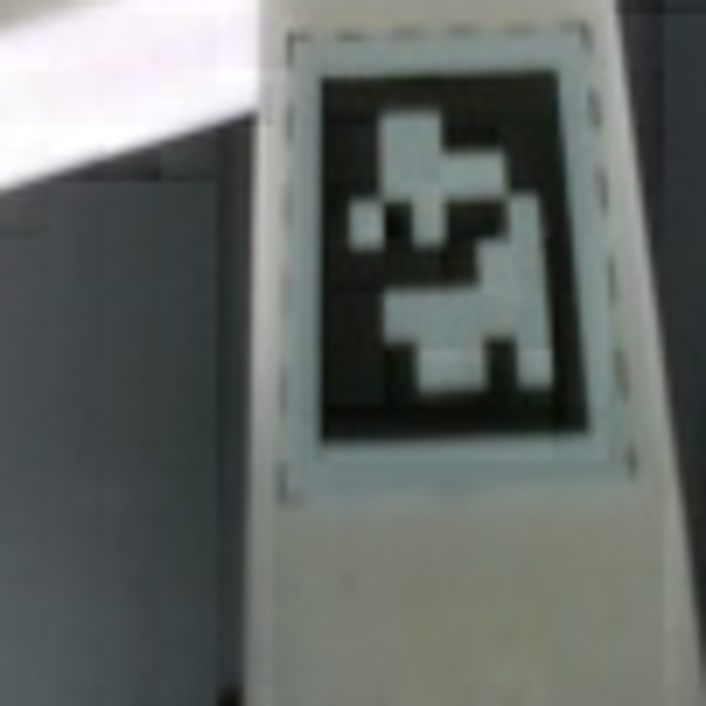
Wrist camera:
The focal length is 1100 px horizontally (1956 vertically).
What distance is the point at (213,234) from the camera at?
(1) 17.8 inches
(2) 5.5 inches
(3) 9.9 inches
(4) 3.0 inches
3
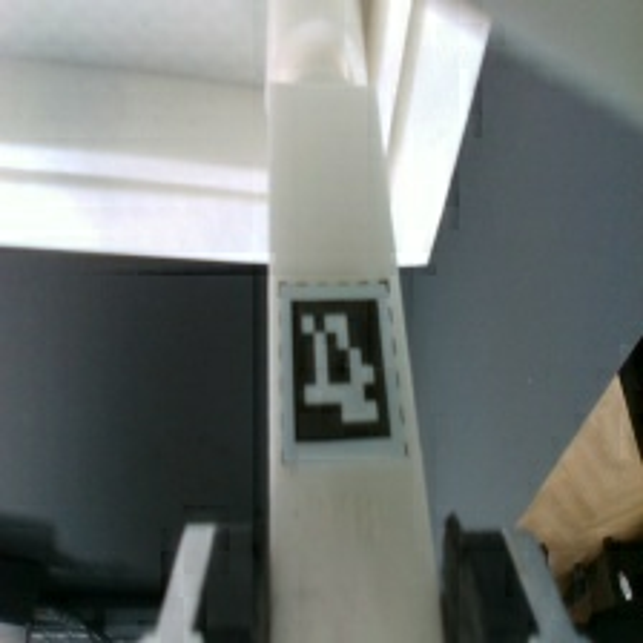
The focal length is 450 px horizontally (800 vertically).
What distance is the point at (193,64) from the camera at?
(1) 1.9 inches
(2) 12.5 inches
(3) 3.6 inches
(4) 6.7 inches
4
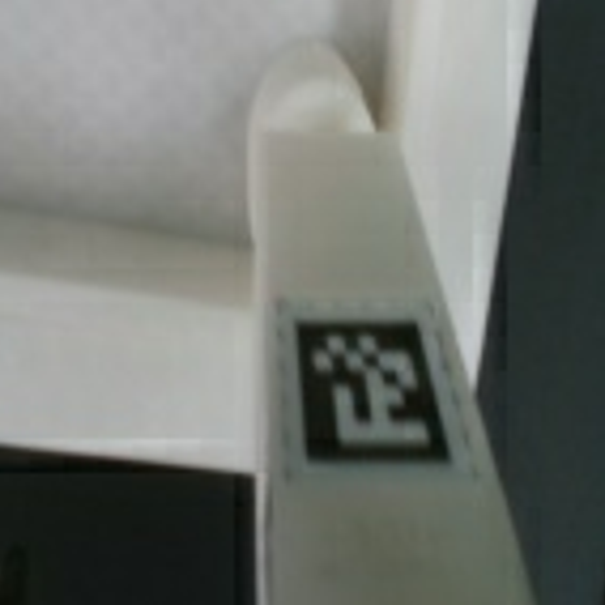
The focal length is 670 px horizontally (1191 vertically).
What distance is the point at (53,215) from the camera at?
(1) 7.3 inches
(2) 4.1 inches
1
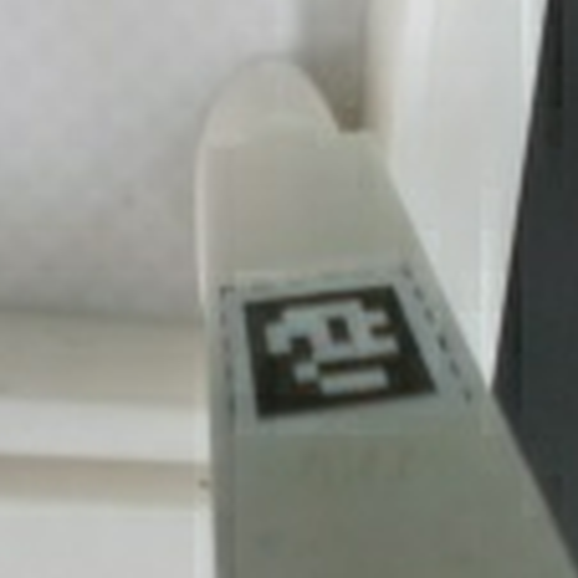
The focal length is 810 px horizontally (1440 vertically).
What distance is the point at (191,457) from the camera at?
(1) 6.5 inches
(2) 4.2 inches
1
